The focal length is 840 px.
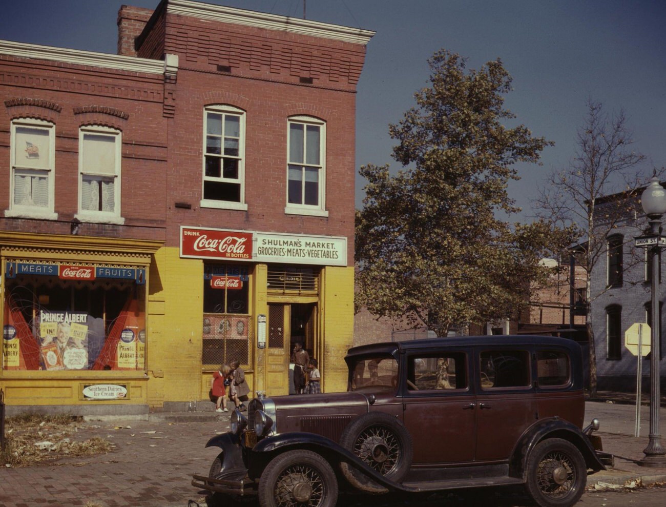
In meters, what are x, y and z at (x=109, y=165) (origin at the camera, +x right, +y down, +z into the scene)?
(-5.27, -2.06, 19.89)

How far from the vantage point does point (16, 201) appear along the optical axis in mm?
19109

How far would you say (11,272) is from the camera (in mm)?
18234

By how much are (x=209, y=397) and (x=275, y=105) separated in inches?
293

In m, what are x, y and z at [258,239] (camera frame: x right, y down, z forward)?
(-1.83, -0.36, 20.91)

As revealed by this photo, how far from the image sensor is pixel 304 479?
8.49 metres

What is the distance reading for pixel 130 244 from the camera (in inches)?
753

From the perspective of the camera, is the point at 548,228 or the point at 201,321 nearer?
the point at 201,321

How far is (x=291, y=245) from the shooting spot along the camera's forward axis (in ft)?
69.7

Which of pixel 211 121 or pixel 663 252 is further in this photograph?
pixel 663 252

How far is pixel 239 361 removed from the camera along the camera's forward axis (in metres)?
20.9

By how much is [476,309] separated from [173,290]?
40.6 feet

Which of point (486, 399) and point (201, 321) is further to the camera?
point (201, 321)

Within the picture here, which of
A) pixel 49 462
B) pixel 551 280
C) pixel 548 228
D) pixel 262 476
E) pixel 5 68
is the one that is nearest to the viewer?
pixel 262 476

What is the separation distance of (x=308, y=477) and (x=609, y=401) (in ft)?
77.0

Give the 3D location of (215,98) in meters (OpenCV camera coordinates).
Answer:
(-2.91, -3.82, 20.86)

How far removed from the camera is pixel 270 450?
8344 mm

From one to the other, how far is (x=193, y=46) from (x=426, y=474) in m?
14.3

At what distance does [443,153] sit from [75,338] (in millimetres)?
14140

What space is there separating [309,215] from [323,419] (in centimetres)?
1278

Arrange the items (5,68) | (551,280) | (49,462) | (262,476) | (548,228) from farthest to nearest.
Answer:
1. (551,280)
2. (548,228)
3. (5,68)
4. (49,462)
5. (262,476)

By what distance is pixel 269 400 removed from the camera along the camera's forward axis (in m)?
9.07

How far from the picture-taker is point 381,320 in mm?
51688
